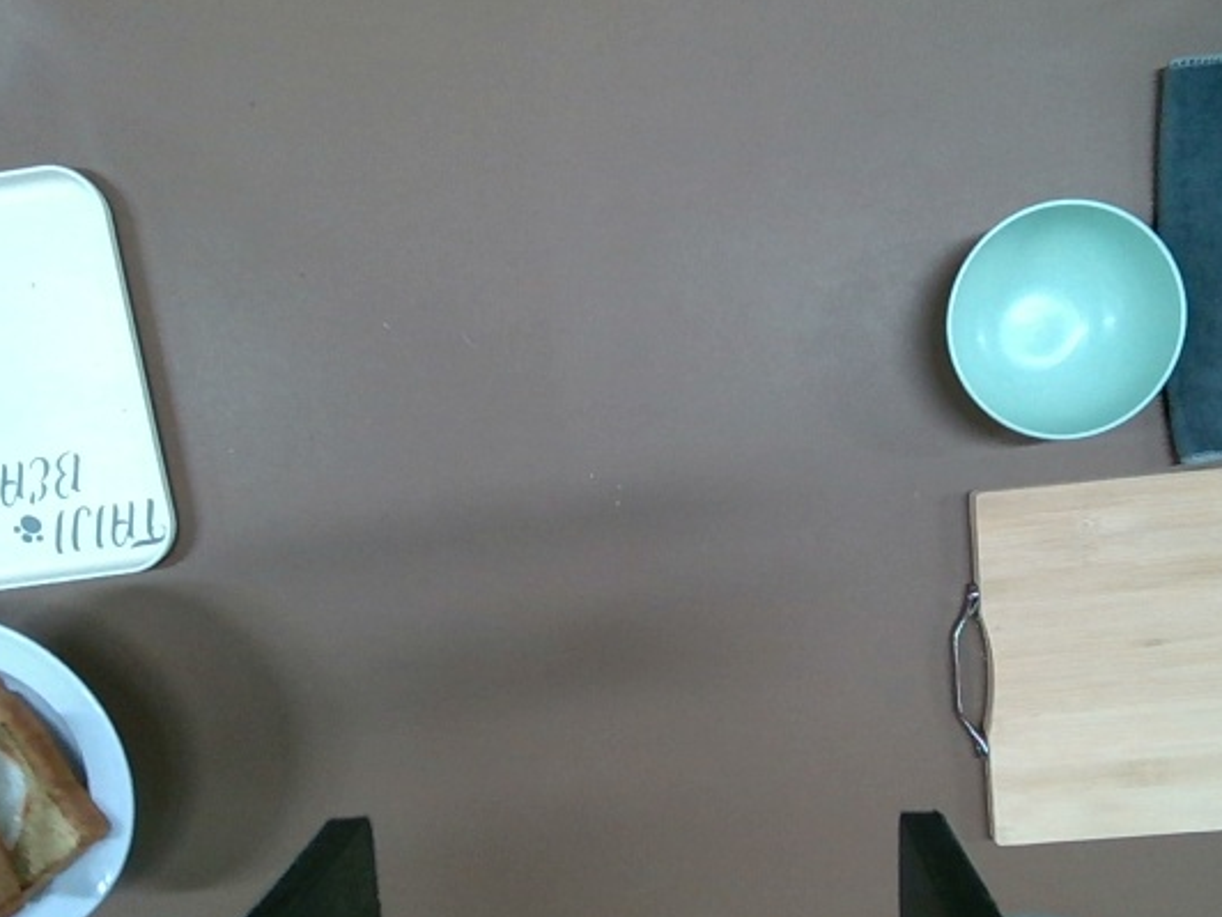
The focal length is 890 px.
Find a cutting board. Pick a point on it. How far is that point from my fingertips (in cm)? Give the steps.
Where the fingertips would meet: at (640, 828), depth ≈ 16.4 cm
Cutting board: at (1181, 663), depth ≈ 56.2 cm
Forward = object depth - fingertip depth = 56.2 - 16.4 = 39.8 cm
Right of the fingertips ≈ 31.8 cm
Down from the fingertips ≈ 4.1 cm
Total distance = √(forward² + right² + down²) = √(39.8² + 31.8² + 4.1²) = 51.1 cm
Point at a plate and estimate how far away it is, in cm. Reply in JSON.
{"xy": [33, 672], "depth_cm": 57.8}
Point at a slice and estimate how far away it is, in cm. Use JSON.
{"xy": [63, 823], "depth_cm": 54.7}
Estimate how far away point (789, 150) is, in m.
0.546
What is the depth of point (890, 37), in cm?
53.4
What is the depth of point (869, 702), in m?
0.586
